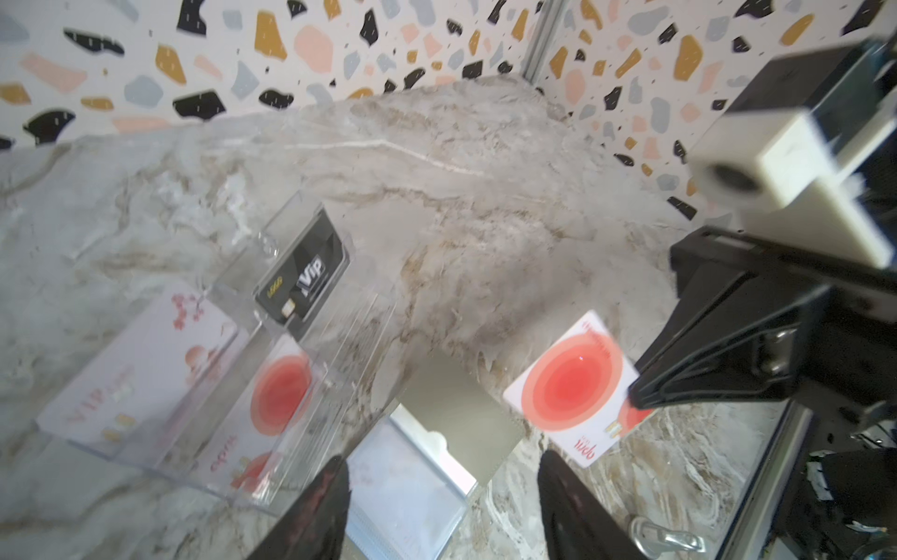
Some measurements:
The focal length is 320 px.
1. If a photographer sorted just the black card at (309, 269) and the white-pinkish card at (568, 393) into near and far layers, would the black card at (309, 269) go in the foreground or the background?
The background
2. Is the claim 'the black card at (309, 269) is not on the left side of the photo' correct?
No
3. To slide the black card at (309, 269) away from the white-pinkish card at (568, 393), which way do I push it, left or right, from the camera's view?
Left
